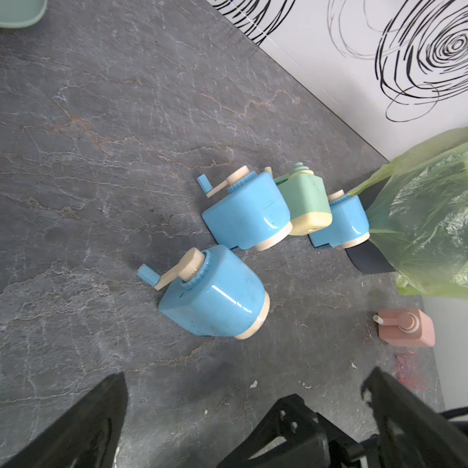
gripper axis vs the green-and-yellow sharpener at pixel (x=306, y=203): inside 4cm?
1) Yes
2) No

2

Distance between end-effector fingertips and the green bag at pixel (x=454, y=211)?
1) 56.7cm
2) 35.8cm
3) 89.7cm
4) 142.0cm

2

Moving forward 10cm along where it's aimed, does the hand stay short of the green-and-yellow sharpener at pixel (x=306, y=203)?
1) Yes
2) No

1

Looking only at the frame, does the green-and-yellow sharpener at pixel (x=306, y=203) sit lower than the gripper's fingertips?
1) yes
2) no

2

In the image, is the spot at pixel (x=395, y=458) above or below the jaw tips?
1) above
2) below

2

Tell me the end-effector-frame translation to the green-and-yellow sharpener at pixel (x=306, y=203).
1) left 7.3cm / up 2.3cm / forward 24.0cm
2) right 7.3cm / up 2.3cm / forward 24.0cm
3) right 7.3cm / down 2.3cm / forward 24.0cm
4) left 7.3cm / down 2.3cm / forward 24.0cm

3

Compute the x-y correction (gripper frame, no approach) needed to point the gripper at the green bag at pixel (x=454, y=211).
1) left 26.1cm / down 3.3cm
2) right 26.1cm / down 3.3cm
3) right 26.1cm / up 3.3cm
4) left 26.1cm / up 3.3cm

2

